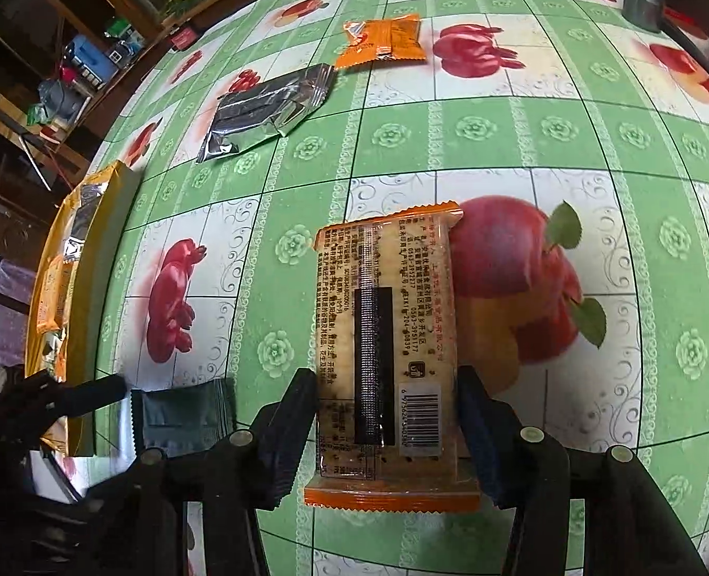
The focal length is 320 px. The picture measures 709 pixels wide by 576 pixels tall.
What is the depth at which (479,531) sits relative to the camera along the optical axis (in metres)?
0.097

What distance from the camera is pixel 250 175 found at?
0.203m

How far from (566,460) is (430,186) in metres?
0.134

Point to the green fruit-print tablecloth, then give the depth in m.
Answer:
[557,105], 0.141 m

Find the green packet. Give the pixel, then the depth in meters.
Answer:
(181, 416), 0.163 meters

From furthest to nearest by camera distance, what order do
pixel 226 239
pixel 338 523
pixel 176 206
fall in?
1. pixel 176 206
2. pixel 226 239
3. pixel 338 523

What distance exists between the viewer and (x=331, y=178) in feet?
0.576

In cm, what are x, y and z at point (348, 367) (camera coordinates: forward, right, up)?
(11.4, -0.2, -2.9)

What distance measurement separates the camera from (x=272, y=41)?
28.4 centimetres

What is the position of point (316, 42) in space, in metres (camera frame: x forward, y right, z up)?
(0.247, -0.043, 0.240)

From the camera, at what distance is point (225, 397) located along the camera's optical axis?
0.512ft

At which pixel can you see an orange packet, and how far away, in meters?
(383, 39), 0.179 meters

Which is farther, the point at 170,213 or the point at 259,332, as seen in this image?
the point at 170,213

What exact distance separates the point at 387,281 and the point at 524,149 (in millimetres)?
105

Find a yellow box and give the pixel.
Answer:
(87,257)

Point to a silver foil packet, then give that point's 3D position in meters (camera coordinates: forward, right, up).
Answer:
(269, 110), at (0.187, -0.059, 0.118)

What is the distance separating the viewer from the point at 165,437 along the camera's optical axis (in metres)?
0.162

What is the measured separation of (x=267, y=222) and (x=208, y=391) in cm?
10.3

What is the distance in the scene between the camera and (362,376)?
0.111 meters

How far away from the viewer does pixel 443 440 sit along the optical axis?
0.310ft

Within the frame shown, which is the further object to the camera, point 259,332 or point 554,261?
point 259,332

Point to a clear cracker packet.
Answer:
(386, 329)

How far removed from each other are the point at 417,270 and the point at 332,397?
56 millimetres
